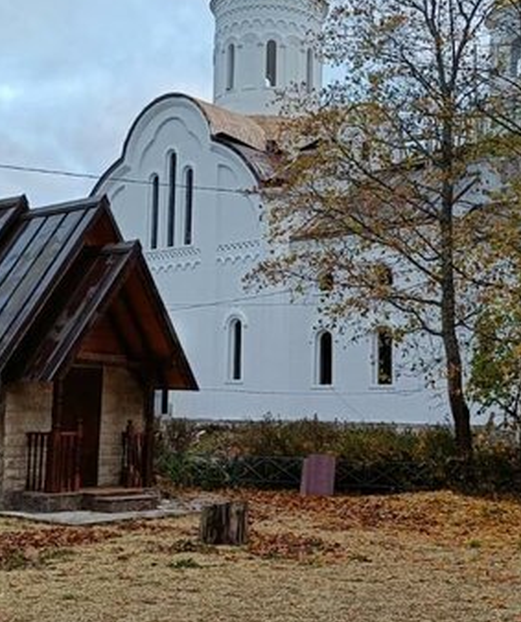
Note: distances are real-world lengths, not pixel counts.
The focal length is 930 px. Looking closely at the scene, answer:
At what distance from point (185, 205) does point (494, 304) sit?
65.3 ft

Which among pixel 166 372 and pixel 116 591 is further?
pixel 166 372

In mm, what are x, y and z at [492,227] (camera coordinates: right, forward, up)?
(4479, 18047, 1603)

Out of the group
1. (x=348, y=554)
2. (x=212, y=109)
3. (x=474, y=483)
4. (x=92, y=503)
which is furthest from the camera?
(x=212, y=109)

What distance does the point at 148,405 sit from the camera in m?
16.4

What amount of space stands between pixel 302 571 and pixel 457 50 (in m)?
13.0

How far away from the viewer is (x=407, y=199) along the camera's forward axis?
19.4 m

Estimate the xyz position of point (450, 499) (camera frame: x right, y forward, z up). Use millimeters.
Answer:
(3381, 16361, -3364)

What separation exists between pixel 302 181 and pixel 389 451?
234 inches

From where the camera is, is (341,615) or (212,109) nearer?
(341,615)

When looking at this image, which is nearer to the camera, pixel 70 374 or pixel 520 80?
pixel 70 374

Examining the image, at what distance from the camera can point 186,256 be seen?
3524cm

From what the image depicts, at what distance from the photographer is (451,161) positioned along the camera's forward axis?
19076 millimetres

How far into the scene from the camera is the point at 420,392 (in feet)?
92.3

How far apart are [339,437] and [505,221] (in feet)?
18.0

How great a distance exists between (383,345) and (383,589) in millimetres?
20656

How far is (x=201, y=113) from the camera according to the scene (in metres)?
34.6

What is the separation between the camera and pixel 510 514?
14848mm

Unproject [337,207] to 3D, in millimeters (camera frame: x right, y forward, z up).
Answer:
(1610, 19506, 2135)

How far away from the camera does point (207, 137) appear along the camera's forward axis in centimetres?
3465

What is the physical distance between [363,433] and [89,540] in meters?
8.87

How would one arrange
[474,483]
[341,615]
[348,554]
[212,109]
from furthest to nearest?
1. [212,109]
2. [474,483]
3. [348,554]
4. [341,615]

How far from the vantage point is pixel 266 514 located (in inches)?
584
